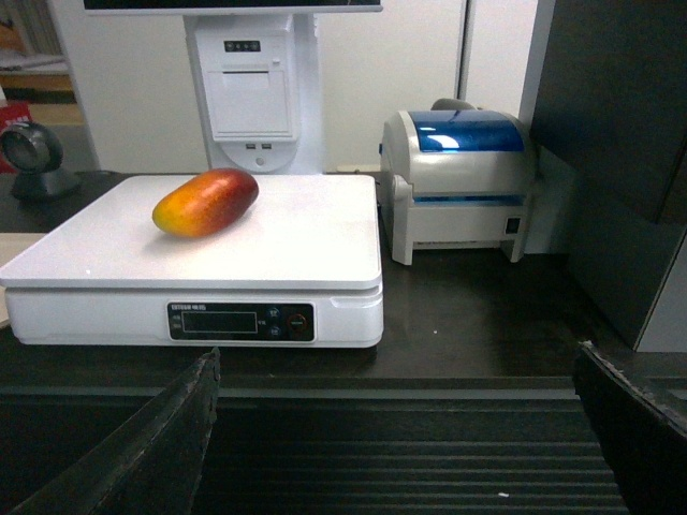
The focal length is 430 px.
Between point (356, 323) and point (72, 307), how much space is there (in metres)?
0.257

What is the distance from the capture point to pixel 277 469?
1.479 feet

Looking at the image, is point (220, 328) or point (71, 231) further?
point (71, 231)

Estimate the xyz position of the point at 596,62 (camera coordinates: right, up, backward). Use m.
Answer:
(0.212, 0.178, -0.374)

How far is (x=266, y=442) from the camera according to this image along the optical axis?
0.433 m

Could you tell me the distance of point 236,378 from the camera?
39.5 cm

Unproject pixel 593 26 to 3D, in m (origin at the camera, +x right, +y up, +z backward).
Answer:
(0.212, 0.211, -0.377)

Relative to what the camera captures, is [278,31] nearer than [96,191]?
Yes

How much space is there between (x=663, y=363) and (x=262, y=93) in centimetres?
56.6

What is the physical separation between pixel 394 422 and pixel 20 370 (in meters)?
0.354

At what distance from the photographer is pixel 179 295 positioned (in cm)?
38.3

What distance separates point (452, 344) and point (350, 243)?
0.144 meters

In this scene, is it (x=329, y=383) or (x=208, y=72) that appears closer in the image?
(x=329, y=383)

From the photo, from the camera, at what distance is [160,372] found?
0.399m

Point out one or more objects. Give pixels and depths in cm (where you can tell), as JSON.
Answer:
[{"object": "mango", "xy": [205, 201], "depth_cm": 42.2}, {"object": "scale", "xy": [321, 235]}]

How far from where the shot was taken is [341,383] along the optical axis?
1.304 ft

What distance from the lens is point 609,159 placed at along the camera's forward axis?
35.6cm

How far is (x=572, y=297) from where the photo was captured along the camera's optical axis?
1.653 ft
